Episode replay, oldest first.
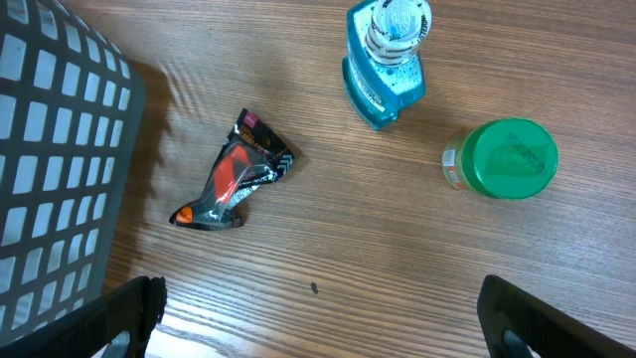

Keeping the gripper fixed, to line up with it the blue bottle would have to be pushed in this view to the left.
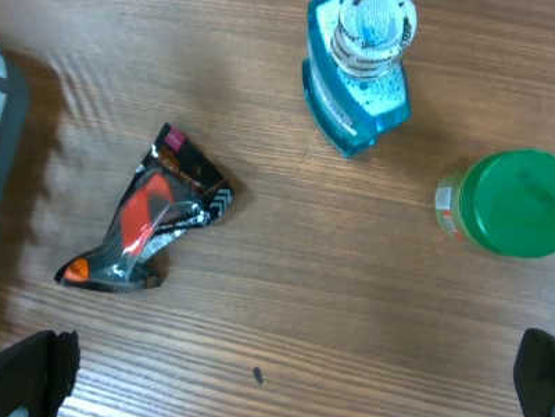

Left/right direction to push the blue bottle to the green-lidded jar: right.
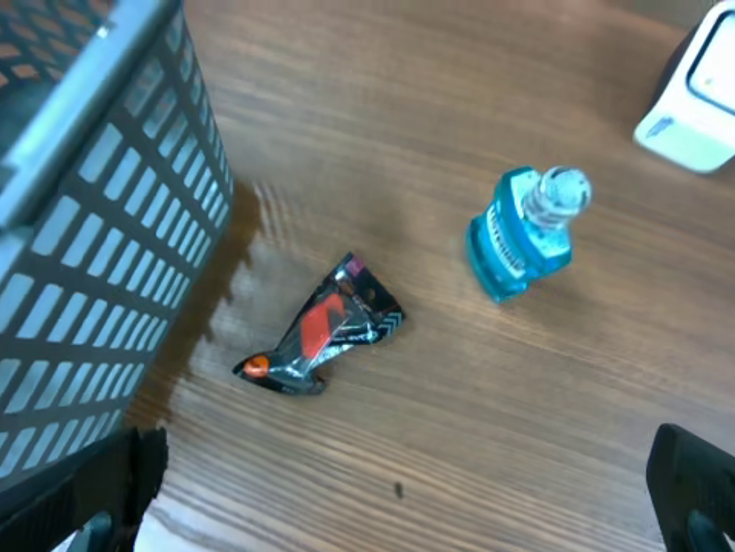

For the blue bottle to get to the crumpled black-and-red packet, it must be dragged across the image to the left.
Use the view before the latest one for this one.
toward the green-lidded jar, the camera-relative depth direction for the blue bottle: farther
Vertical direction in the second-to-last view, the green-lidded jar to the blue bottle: up.
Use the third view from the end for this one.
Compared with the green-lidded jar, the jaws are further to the left in the image.
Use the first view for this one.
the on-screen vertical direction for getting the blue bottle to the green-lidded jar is down
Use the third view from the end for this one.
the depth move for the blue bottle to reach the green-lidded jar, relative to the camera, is farther
